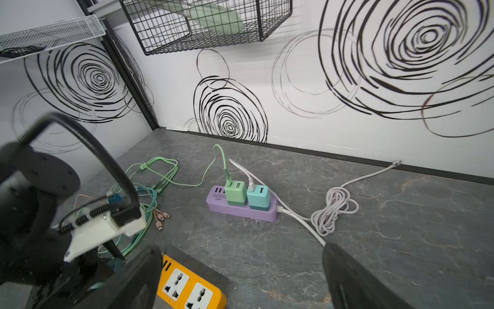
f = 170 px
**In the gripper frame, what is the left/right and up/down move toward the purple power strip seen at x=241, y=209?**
right 0.1 inches and down 7.0 inches

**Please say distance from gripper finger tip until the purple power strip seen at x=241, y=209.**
11.0 inches

